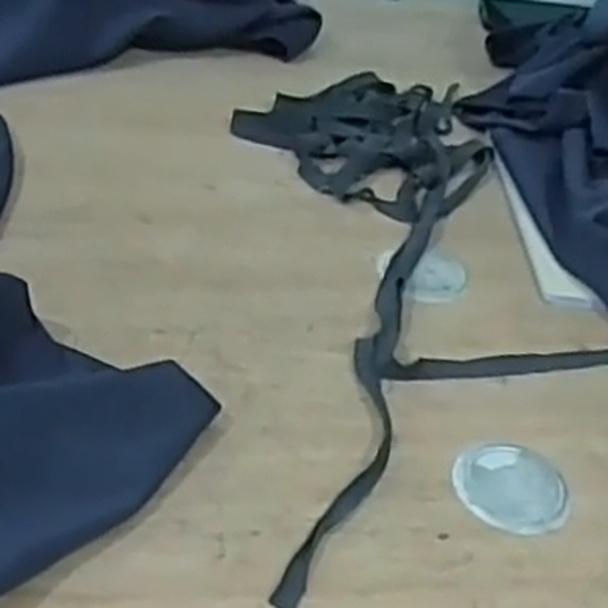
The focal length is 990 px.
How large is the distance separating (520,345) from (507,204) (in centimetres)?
16.4

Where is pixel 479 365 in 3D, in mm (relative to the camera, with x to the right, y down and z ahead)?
(113, 41, 654)

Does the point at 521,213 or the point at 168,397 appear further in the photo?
the point at 521,213

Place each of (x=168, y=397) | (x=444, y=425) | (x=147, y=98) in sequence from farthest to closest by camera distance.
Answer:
1. (x=147, y=98)
2. (x=444, y=425)
3. (x=168, y=397)

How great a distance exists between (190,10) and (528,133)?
1.043ft

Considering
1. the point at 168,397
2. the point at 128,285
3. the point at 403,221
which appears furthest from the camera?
the point at 403,221

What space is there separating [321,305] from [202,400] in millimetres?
149

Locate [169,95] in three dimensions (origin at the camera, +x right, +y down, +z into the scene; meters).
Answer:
(-0.121, -0.186, 0.884)

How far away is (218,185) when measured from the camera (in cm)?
78.5

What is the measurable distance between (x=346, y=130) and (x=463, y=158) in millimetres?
101

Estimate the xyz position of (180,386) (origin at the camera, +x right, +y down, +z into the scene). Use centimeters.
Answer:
(-7.1, 4.7, 55.9)

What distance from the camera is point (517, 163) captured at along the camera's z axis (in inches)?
32.72

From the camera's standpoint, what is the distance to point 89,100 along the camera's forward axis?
0.855m

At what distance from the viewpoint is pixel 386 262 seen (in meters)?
0.725

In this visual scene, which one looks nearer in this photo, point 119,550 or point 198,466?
point 119,550

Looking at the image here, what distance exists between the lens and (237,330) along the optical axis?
0.647 meters

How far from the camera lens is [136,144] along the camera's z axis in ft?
2.665

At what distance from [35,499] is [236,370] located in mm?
168

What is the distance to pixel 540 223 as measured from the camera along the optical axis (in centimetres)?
77.1

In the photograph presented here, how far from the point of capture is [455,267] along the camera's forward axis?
72.5 centimetres

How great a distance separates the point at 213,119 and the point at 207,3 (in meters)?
0.129

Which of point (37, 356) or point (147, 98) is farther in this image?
point (147, 98)

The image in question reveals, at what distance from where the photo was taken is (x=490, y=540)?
54.5 cm
